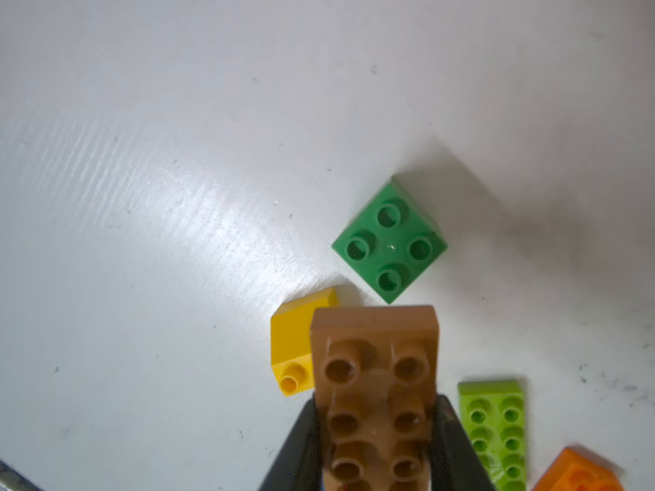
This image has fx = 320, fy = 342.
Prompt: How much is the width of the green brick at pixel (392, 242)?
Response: 3.2 centimetres

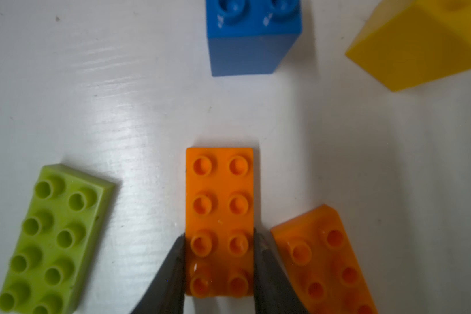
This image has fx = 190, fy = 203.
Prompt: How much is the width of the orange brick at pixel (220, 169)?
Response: 3.1 centimetres

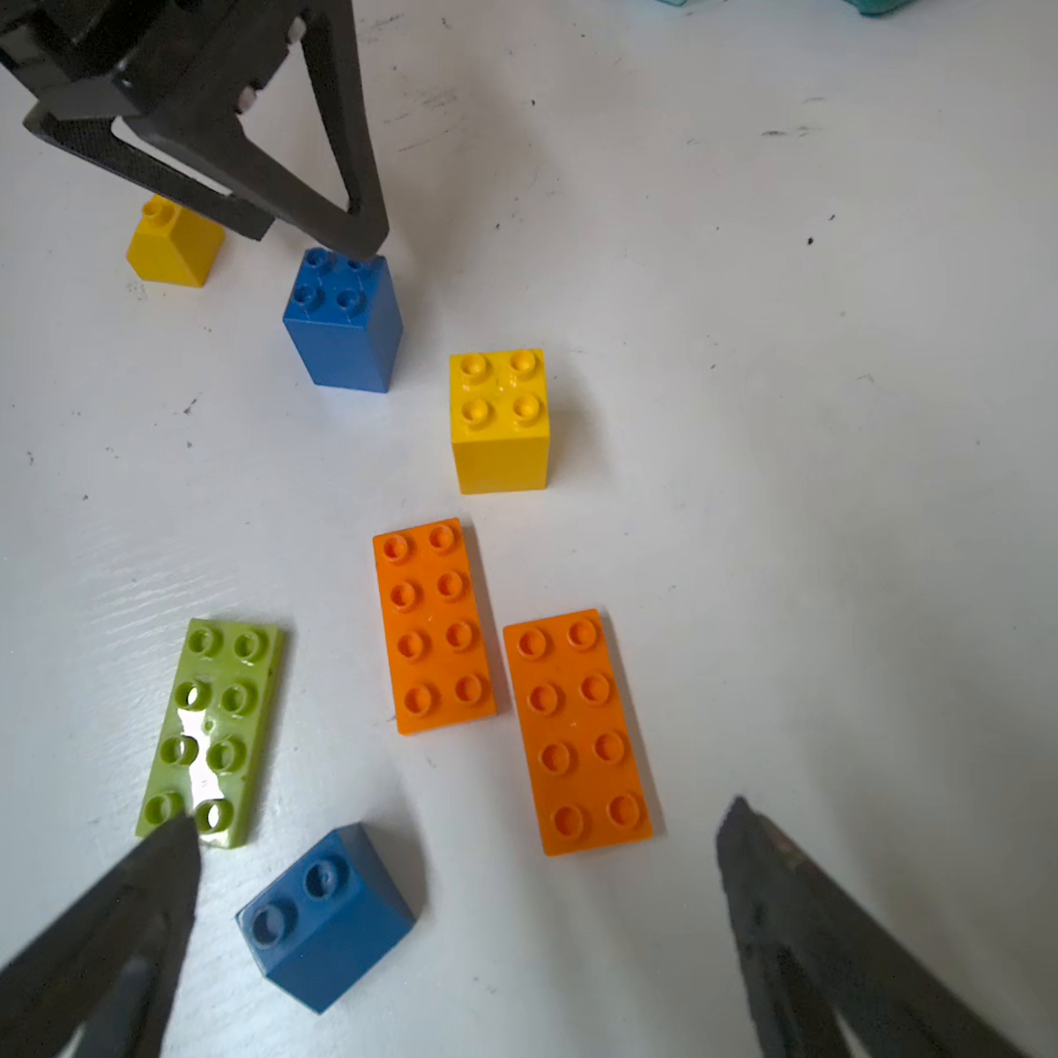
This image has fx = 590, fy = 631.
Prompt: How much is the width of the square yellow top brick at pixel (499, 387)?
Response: 3.2 centimetres

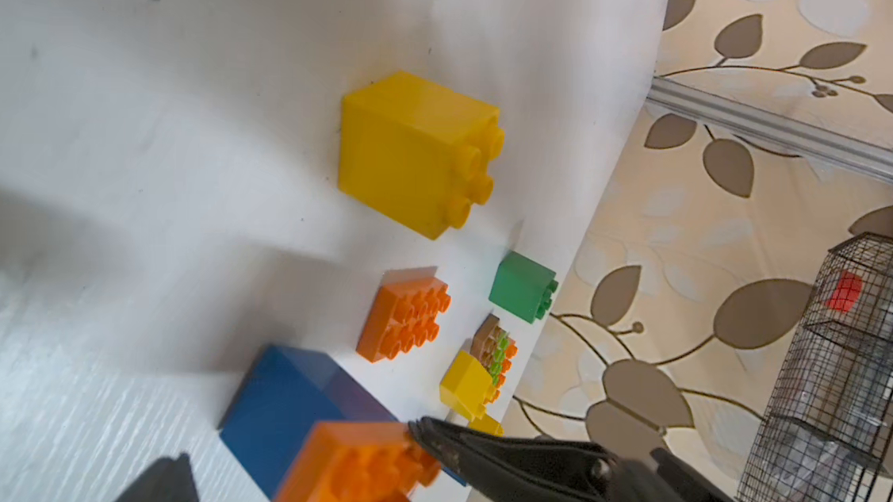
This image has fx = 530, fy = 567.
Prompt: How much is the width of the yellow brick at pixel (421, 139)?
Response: 4.9 centimetres

